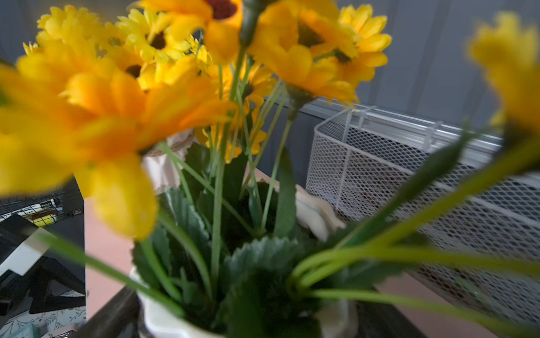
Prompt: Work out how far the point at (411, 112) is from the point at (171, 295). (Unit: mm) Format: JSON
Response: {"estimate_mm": 365}

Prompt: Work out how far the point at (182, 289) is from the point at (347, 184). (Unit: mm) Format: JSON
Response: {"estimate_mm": 258}

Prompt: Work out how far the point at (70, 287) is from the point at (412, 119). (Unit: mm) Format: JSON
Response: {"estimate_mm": 500}

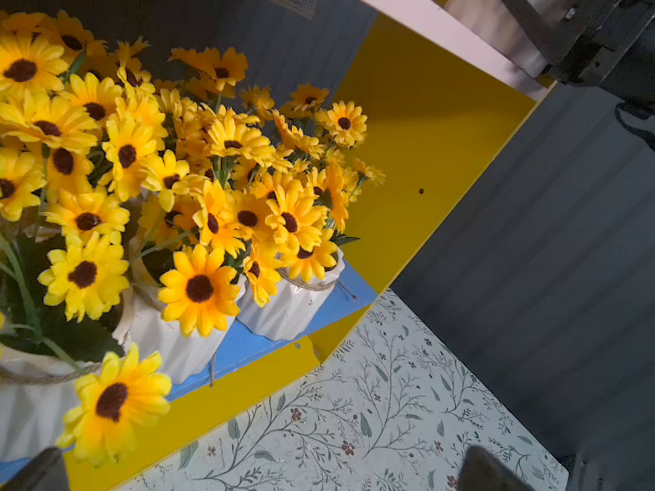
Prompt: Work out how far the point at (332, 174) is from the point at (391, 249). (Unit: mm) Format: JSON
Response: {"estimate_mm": 297}

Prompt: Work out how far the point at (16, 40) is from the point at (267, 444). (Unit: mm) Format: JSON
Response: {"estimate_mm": 420}

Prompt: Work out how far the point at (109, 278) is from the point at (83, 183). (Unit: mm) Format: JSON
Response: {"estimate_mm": 42}

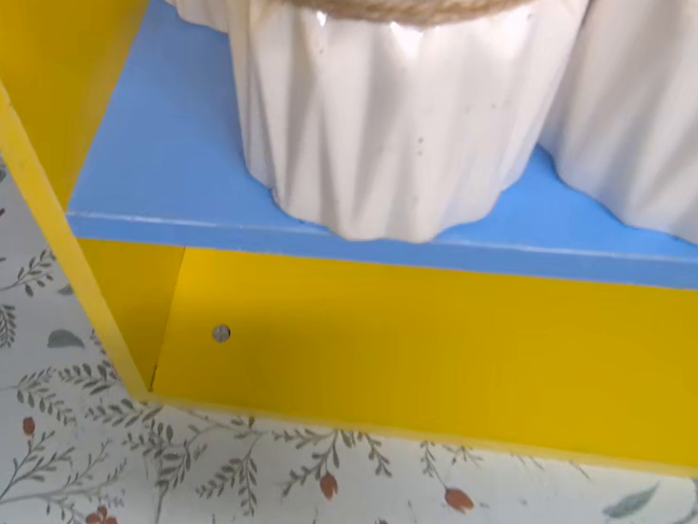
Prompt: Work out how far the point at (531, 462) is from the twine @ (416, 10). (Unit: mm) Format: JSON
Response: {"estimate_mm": 225}

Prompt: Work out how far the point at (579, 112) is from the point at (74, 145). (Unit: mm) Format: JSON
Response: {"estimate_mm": 150}

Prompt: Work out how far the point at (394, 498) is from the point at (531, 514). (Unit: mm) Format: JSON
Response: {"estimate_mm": 57}

